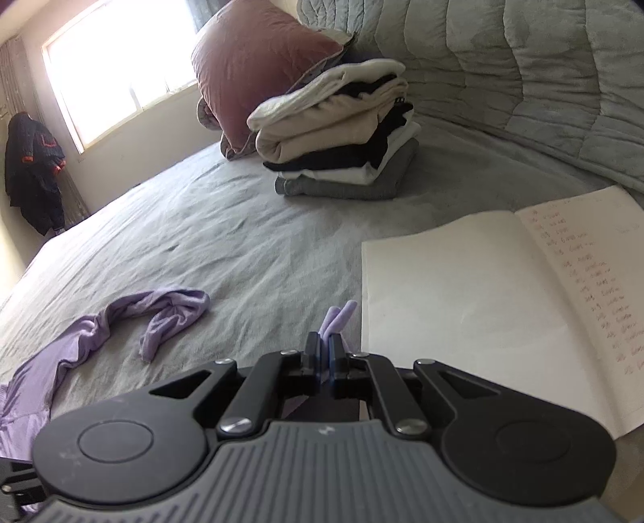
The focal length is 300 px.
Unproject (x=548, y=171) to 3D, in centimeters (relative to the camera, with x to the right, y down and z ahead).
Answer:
(28.6, -12.2, 28.8)

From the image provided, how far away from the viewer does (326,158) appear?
1.231 ft

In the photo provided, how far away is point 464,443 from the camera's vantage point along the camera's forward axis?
47 millimetres

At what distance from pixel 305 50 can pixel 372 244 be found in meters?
0.590

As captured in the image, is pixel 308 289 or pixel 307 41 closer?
pixel 308 289

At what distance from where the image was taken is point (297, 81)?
2.139 feet

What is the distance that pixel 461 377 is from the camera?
0.080 metres

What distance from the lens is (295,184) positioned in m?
0.452

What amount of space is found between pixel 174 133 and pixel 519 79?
258.5 centimetres

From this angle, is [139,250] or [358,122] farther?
[139,250]

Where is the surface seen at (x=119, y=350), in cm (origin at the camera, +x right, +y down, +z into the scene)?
(-26.0, 10.6, 30.5)

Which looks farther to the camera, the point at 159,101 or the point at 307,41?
the point at 159,101

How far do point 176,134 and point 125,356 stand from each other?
248.5 cm

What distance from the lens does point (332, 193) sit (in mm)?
428

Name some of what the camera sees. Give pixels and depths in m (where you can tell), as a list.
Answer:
- dark jacket (34,169)
- open notebook (483,302): 0.197 m

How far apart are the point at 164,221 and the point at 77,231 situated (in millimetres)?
1102

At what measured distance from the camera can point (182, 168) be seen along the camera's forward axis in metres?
1.197

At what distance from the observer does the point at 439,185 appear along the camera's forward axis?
36.6cm
